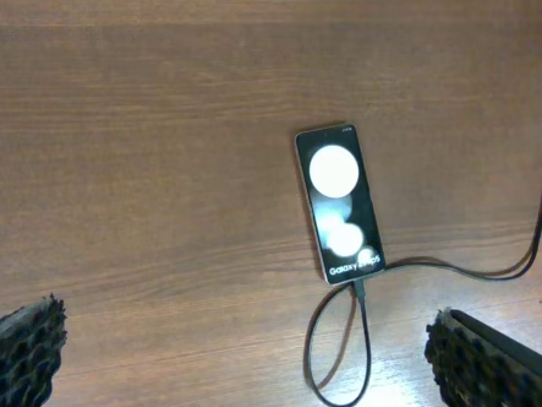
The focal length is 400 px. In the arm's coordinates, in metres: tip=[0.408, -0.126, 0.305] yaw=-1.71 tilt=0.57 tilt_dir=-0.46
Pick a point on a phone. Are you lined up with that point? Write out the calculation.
Phone: pixel (326, 145)
Going straight down, the gripper lands at: (191, 243)
Gap right in the image ≈ 0.140 m
Gap up in the image ≈ 0.105 m
Image right, in the arm's axes = (cos(yaw), sin(yaw)) = (cos(-1.71), sin(-1.71)) = (-0.139, -0.990)
Image up, in the arm's axes = (-sin(yaw), cos(yaw)) = (0.990, -0.139)
Move = gap right × image right + gap up × image up = 0.140 × (-0.139, -0.990) + 0.105 × (0.990, -0.139) = (0.084, -0.153) m
Goal = tip + move = (0.408, -0.126) + (0.084, -0.153) = (0.492, -0.279) m
Distance to move = √(0.084² + (-0.153)²) = 0.175 m
Lined up (within 0.02 m)? 0.175 ≥ 0.02, so no
